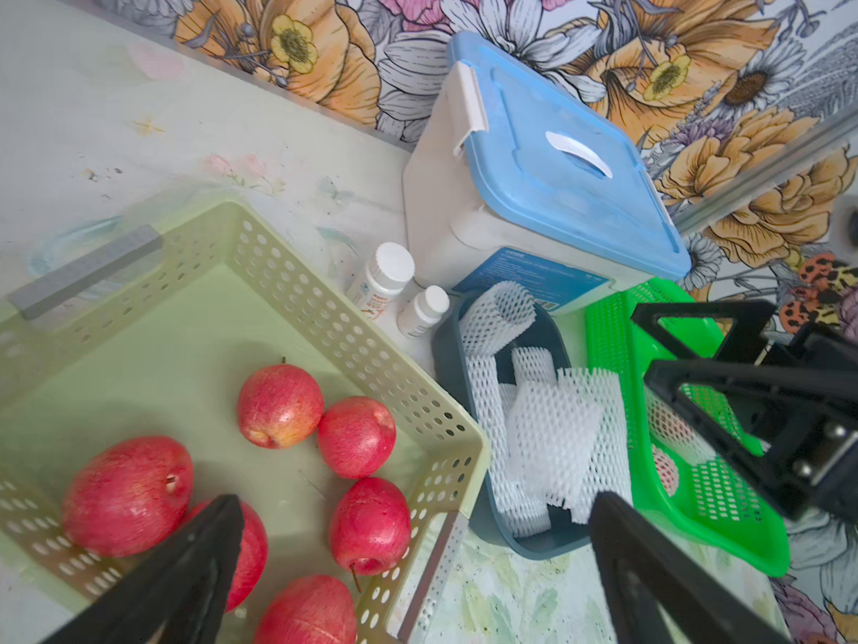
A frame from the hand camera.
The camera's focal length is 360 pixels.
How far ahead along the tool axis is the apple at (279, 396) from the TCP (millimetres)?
approx. 142 millimetres

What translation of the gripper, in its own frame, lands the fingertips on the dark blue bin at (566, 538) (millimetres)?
right: 135 millimetres, then down: 240 millimetres, then forward: 149 millimetres

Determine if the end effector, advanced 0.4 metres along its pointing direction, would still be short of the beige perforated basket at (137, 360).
nope

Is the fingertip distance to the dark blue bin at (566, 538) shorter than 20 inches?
yep

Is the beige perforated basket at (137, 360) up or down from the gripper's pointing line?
down

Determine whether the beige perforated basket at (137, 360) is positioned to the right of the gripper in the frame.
nope

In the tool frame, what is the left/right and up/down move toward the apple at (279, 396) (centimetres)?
left: 10 centimetres, then down: 8 centimetres

